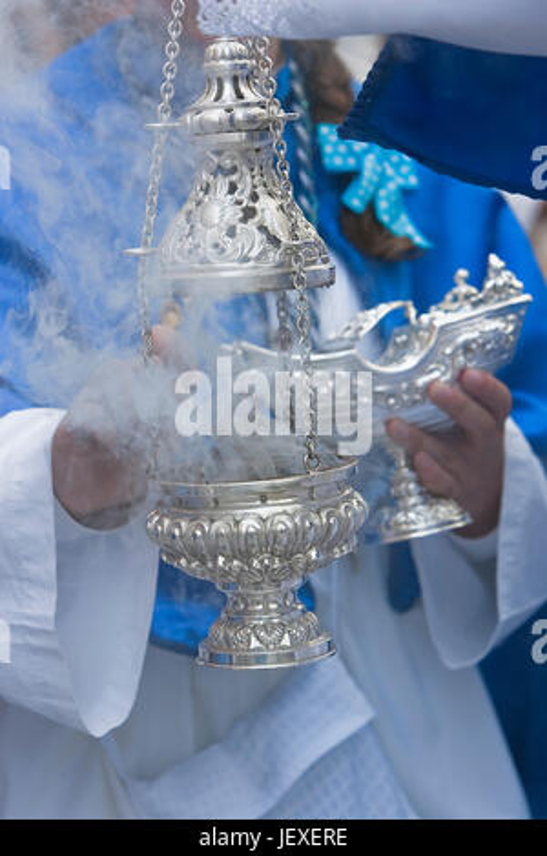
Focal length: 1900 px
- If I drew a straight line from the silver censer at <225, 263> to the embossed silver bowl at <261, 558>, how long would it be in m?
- roughly 0.16 m
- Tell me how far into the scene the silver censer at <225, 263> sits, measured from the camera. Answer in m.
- 1.02 m or so.
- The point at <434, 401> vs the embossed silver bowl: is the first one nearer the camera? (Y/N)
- N
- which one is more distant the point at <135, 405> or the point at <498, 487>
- The point at <498, 487>, it's more distant.
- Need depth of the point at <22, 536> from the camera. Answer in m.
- Its depth is about 1.25 m.
